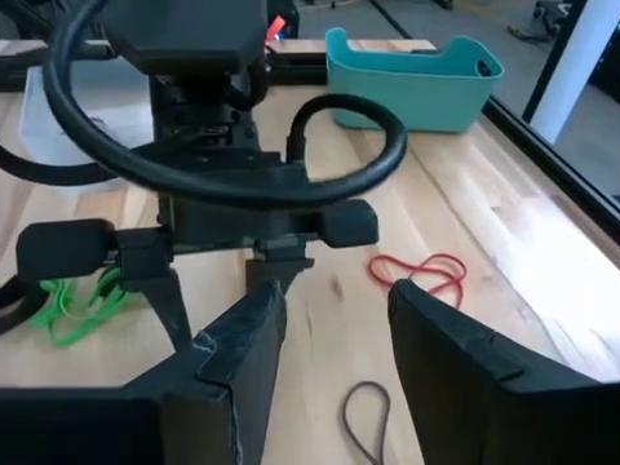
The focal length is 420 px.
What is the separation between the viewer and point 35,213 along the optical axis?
1.195 ft

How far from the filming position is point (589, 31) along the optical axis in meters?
1.47

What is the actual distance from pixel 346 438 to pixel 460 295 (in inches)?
5.85

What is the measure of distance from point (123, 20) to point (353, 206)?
0.15 metres

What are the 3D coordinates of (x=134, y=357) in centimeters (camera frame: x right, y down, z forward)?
(-11.5, 8.2, 27.4)

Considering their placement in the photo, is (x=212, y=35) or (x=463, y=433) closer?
(x=463, y=433)

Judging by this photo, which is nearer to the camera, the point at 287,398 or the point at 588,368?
the point at 287,398

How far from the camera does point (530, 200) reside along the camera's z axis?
43.3 cm

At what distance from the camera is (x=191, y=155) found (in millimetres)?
199

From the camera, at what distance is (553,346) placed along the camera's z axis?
306mm

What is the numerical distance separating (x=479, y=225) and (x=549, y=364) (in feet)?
1.17

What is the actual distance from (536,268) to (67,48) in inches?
14.48

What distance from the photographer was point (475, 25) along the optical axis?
3530 millimetres

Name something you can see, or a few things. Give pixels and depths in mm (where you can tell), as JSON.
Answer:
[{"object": "thin red band", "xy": [420, 270]}, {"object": "teal basket", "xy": [410, 79], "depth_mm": 460}]

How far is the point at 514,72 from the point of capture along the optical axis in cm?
279.4

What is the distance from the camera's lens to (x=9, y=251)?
331mm

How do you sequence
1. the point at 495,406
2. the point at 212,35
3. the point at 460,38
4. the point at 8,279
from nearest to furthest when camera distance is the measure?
1. the point at 495,406
2. the point at 212,35
3. the point at 8,279
4. the point at 460,38

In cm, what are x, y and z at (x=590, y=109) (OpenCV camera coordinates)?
(171.0, -75.2, 255.7)
